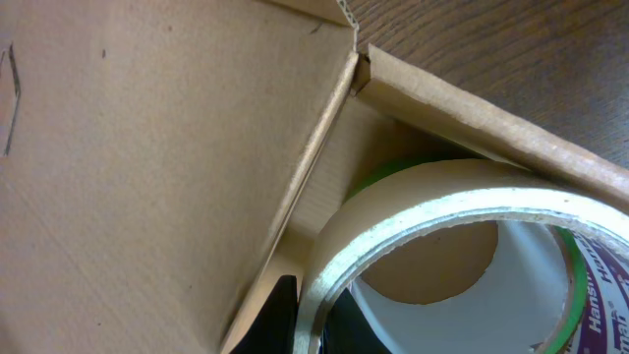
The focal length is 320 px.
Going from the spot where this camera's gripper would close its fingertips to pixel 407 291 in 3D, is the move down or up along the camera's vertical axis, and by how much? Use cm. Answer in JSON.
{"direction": "down", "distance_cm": 2.8}

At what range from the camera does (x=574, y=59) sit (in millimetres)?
142

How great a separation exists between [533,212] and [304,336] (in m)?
0.06

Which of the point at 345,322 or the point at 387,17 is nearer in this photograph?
the point at 345,322

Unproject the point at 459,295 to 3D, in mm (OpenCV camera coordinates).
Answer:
(76, 63, 169)

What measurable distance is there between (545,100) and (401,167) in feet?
0.24

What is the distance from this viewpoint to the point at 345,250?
0.07 meters

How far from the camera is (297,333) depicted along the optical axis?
3.07 inches

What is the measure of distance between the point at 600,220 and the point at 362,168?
10.1 cm

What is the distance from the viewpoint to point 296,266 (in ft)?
0.57

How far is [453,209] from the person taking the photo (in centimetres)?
6.8

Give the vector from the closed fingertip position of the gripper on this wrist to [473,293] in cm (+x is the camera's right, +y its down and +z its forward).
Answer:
(8.2, 2.6, 6.9)

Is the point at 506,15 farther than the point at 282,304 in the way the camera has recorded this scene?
Yes

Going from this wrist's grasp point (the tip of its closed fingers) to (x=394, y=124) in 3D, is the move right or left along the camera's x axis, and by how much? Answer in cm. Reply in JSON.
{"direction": "right", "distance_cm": 3.9}

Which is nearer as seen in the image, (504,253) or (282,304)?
(282,304)

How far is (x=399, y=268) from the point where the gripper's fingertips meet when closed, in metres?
0.09

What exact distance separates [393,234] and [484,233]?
11.6 cm

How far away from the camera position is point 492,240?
16.3cm

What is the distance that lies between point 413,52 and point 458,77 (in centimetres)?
2.4

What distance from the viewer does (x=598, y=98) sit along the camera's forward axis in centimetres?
14.5

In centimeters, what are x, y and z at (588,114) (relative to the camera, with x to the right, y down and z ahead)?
(12.7, -3.0, 14.7)

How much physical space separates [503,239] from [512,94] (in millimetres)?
71

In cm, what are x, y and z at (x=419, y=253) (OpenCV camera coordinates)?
(5.4, 3.9, 16.7)

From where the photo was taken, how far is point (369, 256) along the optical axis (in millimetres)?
72

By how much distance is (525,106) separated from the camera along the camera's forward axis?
0.487 ft
